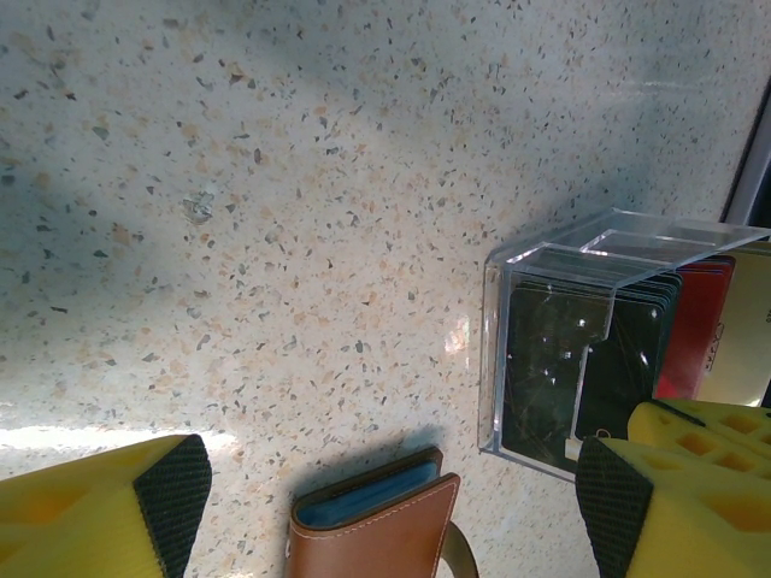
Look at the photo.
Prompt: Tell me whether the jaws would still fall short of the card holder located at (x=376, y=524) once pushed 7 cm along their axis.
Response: no

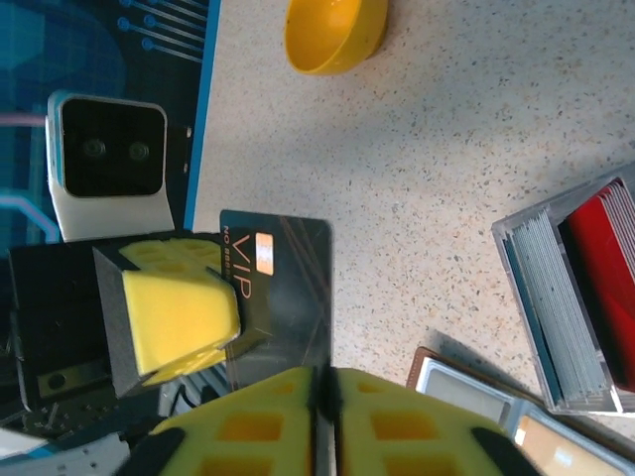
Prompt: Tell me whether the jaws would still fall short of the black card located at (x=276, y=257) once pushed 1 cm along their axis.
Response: yes

